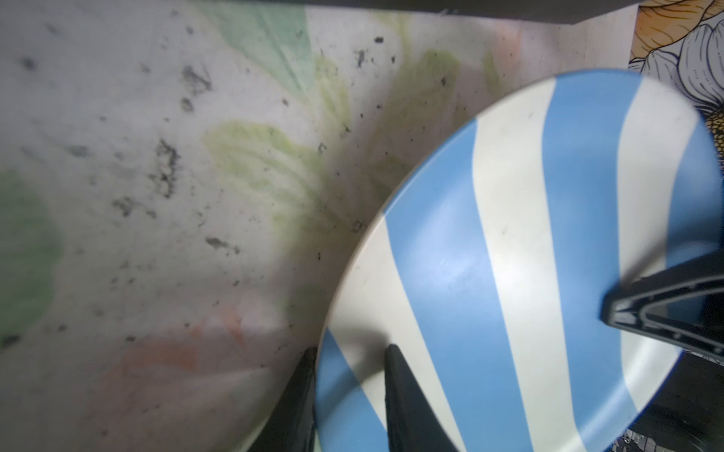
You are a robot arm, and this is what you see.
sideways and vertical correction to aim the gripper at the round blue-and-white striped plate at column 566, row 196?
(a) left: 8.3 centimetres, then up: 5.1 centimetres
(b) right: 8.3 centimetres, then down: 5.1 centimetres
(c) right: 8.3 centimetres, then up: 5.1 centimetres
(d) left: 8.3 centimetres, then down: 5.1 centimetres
c
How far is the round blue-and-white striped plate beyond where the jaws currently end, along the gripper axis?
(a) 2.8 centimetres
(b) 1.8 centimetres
a
